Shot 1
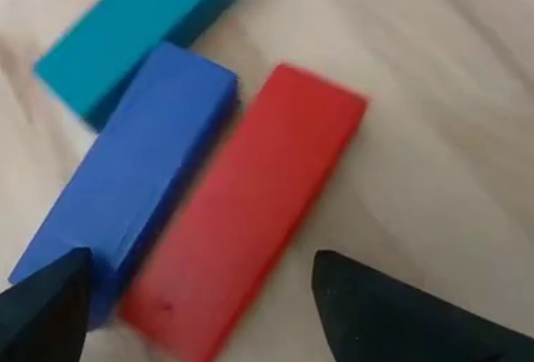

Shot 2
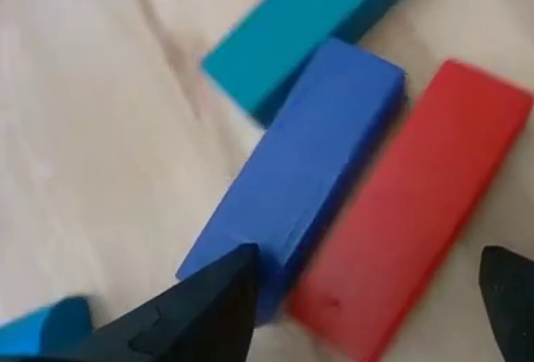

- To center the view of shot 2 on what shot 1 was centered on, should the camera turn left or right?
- right
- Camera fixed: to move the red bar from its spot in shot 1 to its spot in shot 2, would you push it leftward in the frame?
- no
